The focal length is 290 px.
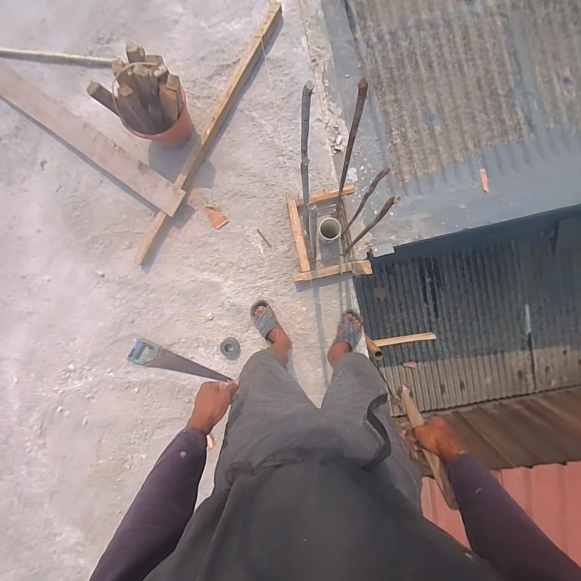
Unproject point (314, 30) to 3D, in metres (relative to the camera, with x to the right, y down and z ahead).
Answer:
(0.130, -1.430, 1.594)

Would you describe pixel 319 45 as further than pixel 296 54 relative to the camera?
Yes

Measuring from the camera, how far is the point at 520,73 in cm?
178.1

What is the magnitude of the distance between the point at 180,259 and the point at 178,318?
0.317 meters

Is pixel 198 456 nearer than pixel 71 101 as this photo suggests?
Yes

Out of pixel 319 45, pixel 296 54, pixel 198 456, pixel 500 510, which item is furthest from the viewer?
pixel 319 45

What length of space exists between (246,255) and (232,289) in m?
0.186

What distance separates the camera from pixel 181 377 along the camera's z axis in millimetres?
1596

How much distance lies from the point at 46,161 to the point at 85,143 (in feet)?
0.829

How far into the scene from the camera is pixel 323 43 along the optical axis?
1.632 m

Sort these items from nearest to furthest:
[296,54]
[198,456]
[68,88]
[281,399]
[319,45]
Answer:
[198,456] < [281,399] < [296,54] < [68,88] < [319,45]

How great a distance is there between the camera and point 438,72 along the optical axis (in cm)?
177.6

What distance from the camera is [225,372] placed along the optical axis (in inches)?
61.45

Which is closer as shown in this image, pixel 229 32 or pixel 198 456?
pixel 198 456

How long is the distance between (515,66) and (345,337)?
1.992 m

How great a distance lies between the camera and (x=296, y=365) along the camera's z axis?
4.900 feet

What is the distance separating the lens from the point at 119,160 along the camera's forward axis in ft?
4.594

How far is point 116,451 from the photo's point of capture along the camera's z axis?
68.36 inches

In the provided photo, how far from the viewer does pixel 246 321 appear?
1.496 meters

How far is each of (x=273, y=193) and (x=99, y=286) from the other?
1059 mm

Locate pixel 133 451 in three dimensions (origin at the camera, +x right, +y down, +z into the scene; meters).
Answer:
(-0.936, 0.959, 1.729)

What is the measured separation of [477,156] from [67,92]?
7.549ft

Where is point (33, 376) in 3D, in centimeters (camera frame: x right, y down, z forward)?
(-149.6, 50.0, 168.8)
